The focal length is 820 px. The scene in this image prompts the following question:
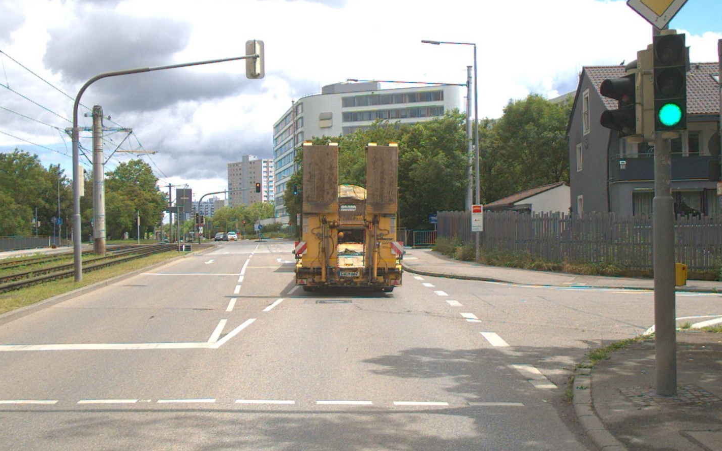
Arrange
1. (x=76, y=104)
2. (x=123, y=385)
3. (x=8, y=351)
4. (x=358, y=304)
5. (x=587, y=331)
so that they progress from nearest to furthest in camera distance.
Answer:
(x=123, y=385), (x=8, y=351), (x=587, y=331), (x=358, y=304), (x=76, y=104)

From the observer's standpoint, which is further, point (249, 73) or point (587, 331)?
point (249, 73)

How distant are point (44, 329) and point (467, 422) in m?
8.10

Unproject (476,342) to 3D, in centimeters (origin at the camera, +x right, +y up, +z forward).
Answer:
(162, -157, 1154)

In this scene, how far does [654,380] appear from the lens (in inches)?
312

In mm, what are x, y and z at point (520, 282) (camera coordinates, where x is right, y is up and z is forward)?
(5002, -1715, 25790)

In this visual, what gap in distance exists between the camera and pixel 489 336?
1215 centimetres

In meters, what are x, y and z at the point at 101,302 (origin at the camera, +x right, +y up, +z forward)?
(-5.44, -1.54, 17.15)

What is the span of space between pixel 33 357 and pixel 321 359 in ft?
11.4

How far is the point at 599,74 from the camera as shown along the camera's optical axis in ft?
134

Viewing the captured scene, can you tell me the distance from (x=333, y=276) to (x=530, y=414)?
12362mm

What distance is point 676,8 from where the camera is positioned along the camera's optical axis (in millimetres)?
7352

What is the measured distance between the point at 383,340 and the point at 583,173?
33.7 metres

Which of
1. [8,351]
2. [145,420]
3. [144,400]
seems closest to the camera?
[145,420]

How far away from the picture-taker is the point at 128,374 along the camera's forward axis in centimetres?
851

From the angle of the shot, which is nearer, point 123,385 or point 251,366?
point 123,385

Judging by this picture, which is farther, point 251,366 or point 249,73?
point 249,73

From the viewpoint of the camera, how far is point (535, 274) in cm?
2727

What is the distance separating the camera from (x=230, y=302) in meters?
17.3

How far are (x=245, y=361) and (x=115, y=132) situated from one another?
42.1m

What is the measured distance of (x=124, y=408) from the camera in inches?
277

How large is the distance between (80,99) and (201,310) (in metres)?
9.48

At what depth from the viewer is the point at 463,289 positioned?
22.3 meters
